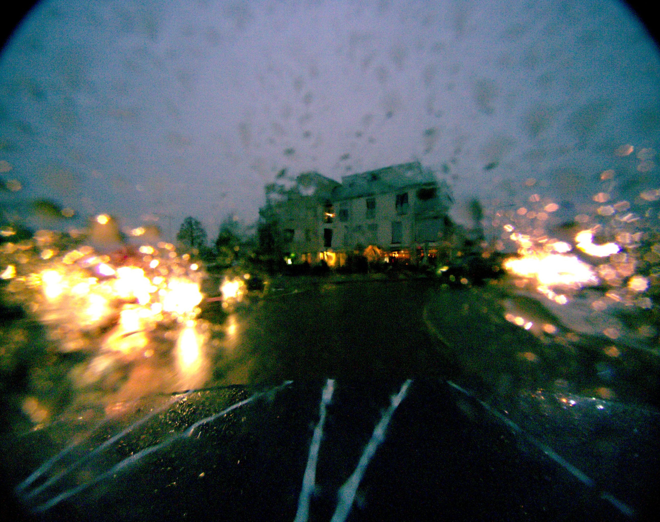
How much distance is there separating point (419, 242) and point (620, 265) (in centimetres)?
1327

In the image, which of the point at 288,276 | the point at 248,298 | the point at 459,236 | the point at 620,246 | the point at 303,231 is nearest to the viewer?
the point at 248,298

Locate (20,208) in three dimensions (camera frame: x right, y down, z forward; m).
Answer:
(-19.60, -3.48, 14.62)

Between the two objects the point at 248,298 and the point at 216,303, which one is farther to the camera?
the point at 248,298

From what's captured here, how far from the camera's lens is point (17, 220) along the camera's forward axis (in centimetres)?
1466

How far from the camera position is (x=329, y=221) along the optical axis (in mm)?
30144

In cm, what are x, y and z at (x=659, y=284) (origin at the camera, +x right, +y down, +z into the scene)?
(519, 33, 366)

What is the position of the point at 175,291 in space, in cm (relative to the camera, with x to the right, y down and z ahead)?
(-484, 85, 719)

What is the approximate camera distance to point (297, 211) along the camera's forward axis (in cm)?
3369

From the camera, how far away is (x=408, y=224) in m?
25.5

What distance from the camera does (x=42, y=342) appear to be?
16.1 feet

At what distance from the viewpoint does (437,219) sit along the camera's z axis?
23677 millimetres

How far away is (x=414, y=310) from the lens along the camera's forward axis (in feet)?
24.5

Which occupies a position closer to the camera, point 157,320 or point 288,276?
point 157,320

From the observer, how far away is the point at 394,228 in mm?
26471

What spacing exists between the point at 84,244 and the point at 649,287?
255ft

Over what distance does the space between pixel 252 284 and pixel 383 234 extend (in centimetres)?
1899

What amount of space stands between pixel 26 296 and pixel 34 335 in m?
0.99

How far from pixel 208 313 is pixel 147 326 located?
1586 millimetres

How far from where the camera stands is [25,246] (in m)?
14.8

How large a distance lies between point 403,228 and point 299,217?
15111mm

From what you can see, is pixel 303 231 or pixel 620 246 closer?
pixel 303 231

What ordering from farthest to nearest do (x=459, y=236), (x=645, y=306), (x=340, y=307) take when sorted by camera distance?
(x=459, y=236) → (x=340, y=307) → (x=645, y=306)
